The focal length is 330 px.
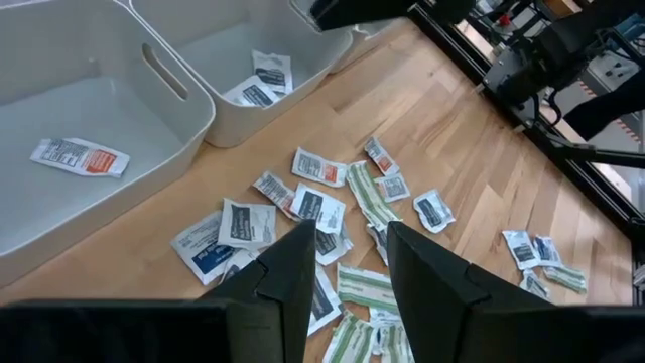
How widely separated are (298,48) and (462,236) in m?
0.32

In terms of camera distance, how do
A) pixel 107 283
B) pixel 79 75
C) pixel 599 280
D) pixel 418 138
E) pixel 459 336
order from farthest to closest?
pixel 599 280 > pixel 418 138 > pixel 79 75 > pixel 107 283 > pixel 459 336

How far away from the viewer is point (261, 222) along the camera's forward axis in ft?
1.01

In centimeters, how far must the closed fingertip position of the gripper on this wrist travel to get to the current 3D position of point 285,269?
4.3

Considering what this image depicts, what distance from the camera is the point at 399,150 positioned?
442mm

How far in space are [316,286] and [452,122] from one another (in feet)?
1.21

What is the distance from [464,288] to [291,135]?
0.33 meters

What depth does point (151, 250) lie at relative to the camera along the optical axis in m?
0.26

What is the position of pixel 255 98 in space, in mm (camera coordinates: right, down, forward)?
(-77, -96, 363)

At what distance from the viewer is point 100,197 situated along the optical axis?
0.849ft

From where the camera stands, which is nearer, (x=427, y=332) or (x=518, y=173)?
(x=427, y=332)

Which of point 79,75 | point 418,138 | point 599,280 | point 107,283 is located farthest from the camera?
point 599,280

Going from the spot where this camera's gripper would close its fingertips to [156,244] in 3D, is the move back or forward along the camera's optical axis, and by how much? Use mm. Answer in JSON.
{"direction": "forward", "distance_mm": 154}

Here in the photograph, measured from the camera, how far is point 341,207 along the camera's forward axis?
35.5 cm

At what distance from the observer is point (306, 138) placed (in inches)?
15.00

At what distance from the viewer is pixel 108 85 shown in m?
0.30

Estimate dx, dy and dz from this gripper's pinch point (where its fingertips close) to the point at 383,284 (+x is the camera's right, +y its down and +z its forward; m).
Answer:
(0.051, 0.085, 0.228)

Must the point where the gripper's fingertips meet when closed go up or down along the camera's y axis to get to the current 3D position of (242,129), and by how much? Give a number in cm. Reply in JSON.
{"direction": "up", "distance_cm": 7.0}

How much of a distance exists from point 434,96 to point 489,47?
27.0 cm

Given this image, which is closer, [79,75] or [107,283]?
[107,283]

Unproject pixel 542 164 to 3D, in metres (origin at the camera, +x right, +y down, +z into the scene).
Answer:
(0.404, -0.036, 0.599)

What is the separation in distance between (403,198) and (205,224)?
0.778 ft

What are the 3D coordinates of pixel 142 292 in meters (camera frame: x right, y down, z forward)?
(-0.138, 0.082, 0.245)

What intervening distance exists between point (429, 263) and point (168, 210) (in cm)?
25.8

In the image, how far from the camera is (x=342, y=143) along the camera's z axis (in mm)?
401

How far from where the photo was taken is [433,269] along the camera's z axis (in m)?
0.07

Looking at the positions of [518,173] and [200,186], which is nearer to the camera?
[200,186]
